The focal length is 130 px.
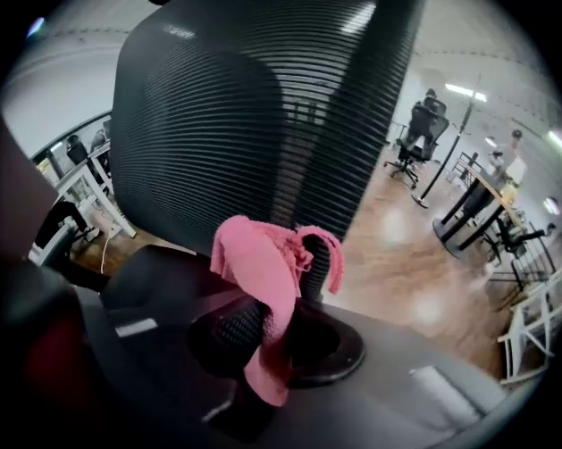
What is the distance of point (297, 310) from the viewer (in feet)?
0.264

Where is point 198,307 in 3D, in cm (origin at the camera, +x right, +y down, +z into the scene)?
(-4.2, 4.3, 5.7)

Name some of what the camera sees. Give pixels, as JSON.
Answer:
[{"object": "pink cloth", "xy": [258, 263]}]

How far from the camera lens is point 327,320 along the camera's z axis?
62 mm

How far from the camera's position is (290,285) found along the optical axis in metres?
0.080

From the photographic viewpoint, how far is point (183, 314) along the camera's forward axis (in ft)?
0.156

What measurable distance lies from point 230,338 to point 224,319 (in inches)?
0.58

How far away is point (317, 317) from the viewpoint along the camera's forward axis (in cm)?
6.7

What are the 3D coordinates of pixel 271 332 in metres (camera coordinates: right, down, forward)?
(-0.007, 0.077, 0.082)

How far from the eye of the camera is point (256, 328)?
0.083 meters

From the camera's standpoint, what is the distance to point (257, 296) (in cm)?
7.8

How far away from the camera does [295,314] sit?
82 mm
